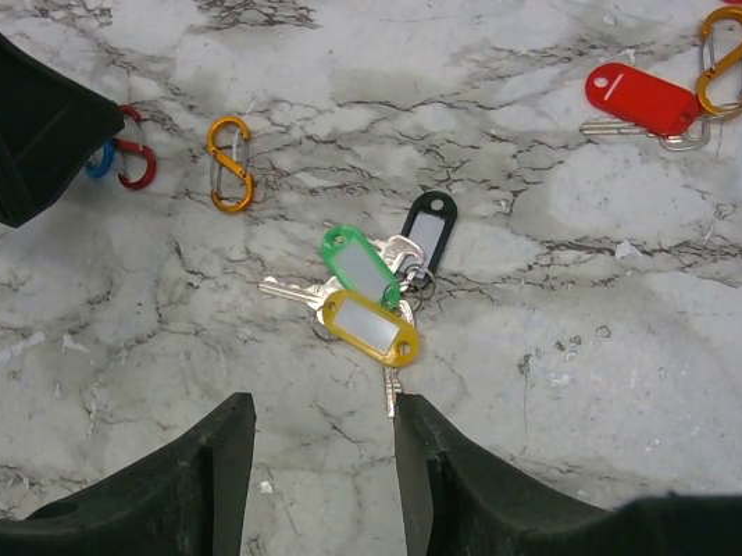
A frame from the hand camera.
If the camera pans right, does the red-tagged key at (628, 93) leave the frame earlier or later than whatever is at the centre right now?
=> Later
To shift a zoomed-in viewing window from the red carabiner over to the yellow tag at (356, 320), would the window move right or left?
=> Right
Using top-left origin pixel coordinates, which of the red carabiner or the yellow tag at (356, 320) has the maximum vertical coordinate?
=> The yellow tag
With image x growing to the right, if the target is the red-tagged key at (628, 93) and the gripper is at the red carabiner, is the error (target x minus gripper x) positive or negative?
=> Positive
